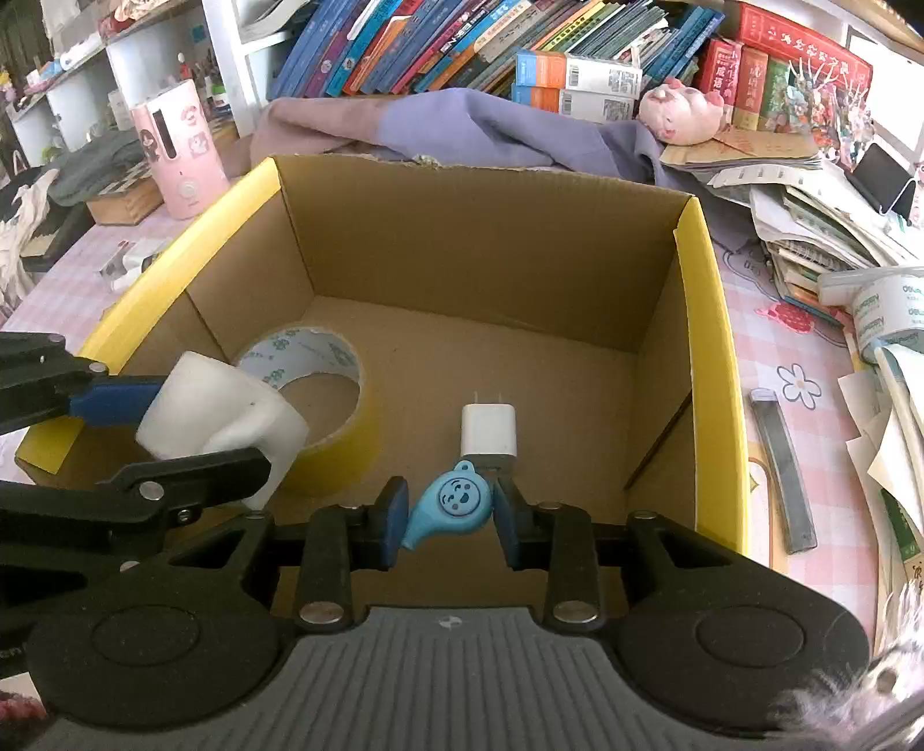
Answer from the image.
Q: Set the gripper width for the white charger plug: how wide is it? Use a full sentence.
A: To grasp the white charger plug, the gripper must open about 2.6 cm.
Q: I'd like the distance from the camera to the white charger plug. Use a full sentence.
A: Along the camera's viewing axis, the white charger plug is 20.6 cm out.
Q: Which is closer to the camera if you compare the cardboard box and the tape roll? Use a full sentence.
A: Comparing the cardboard box and the tape roll, the smaller distance from the camera belongs to the cardboard box.
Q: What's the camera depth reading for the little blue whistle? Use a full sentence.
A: By my estimate, the little blue whistle is 13.1 cm from the camera.
